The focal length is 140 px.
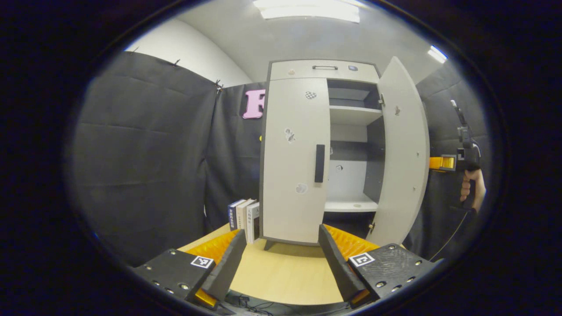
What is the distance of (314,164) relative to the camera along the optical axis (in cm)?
50.3

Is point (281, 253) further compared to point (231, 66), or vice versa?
point (231, 66)

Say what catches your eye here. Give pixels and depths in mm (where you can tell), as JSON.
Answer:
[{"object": "shelves", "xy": [351, 204], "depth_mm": 548}, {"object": "table", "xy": [281, 272]}, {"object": "pale shoe cabinet", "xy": [322, 70], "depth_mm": 491}]

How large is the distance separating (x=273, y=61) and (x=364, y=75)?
46.0 centimetres

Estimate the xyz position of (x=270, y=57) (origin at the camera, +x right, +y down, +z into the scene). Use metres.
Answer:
(-0.172, -1.912, 1.710)

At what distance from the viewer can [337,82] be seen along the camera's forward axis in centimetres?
51.2

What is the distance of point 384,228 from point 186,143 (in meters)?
1.362

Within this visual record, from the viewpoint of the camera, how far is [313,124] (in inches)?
19.88

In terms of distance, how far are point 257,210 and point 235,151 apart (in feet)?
2.068

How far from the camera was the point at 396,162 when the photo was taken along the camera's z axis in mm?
368

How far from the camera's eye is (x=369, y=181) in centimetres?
66.1

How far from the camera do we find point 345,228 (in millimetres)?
629

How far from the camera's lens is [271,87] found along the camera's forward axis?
0.557m

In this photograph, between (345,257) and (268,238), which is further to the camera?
(268,238)

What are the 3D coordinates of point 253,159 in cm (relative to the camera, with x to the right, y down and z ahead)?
(-22.0, 0.0, 110.3)

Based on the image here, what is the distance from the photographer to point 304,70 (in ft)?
1.689

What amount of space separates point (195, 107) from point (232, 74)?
131.7 centimetres

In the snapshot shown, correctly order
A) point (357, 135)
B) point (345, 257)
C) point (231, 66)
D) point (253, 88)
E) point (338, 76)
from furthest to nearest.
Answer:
point (231, 66) → point (253, 88) → point (357, 135) → point (338, 76) → point (345, 257)
